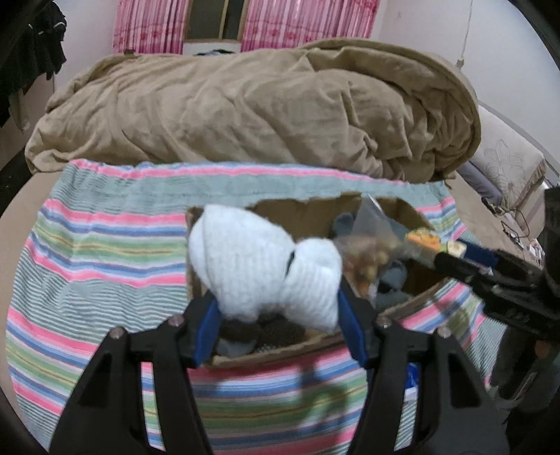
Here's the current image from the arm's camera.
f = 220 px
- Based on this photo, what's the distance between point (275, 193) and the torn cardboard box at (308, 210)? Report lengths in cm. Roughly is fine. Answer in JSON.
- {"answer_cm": 10}
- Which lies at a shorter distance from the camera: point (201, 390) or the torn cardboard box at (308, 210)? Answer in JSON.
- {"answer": "point (201, 390)"}
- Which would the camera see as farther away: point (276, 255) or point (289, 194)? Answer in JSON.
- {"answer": "point (289, 194)"}
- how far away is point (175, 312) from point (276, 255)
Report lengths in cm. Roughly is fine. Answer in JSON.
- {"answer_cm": 13}
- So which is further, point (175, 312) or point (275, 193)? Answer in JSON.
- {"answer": "point (275, 193)"}
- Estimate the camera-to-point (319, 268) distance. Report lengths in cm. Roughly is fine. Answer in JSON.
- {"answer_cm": 11}
